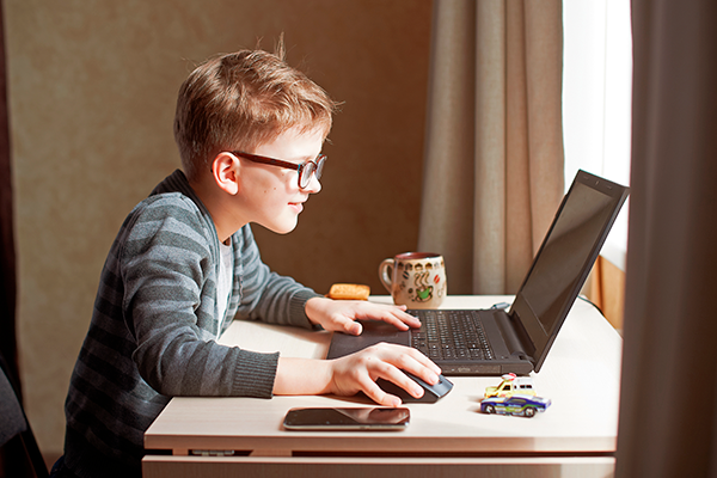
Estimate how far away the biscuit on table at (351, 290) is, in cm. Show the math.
Edges: (328, 291), (370, 292)
Real size across the view ≈ 8.2 cm
Apparent size = √((370 − 328)² + (292 − 291)²) = 42 px
Focal length ≈ 610 px
Depth = focal length × real size ÷ apparent size = 610 × 8.2 ÷ 42 = 119.1 cm
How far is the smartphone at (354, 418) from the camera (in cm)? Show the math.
Edges: (283, 419), (410, 418)
Real size across the view ≈ 14.5 cm
Apparent size = √((410 − 283)² + (419 − 418)²) = 127 px
Depth = focal length × real size ÷ apparent size = 610 × 14.5 ÷ 127 = 69.6 cm
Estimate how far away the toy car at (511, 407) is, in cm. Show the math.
Edges: (481, 401), (547, 408)
Real size across the view ≈ 7.9 cm
Apparent size = √((547 − 481)² + (408 − 401)²) = 66 px
Depth = focal length × real size ÷ apparent size = 610 × 7.9 ÷ 66 = 73.0 cm
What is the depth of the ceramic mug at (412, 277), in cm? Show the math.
Edges: (379, 277), (446, 277)
Real size across the view ≈ 12.9 cm
Apparent size = 446 − 379 = 67 px
Depth = focal length × real size ÷ apparent size = 610 × 12.9 ÷ 67 = 117.4 cm
